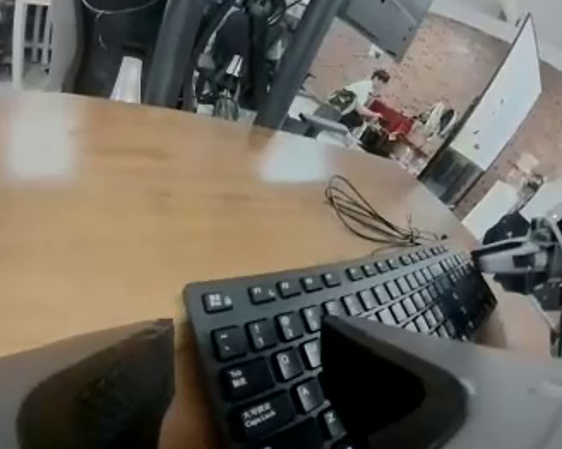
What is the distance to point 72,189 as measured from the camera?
0.166 m

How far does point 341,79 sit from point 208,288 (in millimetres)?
5247

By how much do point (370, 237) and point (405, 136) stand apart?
11.971 ft

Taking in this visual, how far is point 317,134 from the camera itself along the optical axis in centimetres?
110.5

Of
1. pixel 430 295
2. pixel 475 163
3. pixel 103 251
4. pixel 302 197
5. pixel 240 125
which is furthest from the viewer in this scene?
pixel 475 163

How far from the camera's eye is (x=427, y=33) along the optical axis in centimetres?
321.8

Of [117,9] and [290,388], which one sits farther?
[117,9]

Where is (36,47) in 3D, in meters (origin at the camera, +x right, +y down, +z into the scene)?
(-2.330, -1.679, 1.510)

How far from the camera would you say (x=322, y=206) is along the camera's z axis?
330 mm

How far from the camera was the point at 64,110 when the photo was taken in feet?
0.731

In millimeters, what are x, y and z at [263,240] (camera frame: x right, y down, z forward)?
(-16, 15, 234)

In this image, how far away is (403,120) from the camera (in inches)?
127.02

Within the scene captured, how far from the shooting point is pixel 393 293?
16.7 centimetres

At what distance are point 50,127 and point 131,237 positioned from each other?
0.169m

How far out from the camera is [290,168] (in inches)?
14.46

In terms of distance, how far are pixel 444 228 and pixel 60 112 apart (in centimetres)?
68.1

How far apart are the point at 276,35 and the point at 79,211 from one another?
6.921 ft

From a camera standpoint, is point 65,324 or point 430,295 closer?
point 65,324

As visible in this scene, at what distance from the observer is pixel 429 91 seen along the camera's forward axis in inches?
130.58

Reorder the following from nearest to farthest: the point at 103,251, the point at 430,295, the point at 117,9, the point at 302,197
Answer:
the point at 103,251
the point at 430,295
the point at 302,197
the point at 117,9

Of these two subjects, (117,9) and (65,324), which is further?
(117,9)

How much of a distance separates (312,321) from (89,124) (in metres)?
0.296

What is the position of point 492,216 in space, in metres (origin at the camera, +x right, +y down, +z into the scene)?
(2.438, -0.044, 2.579)
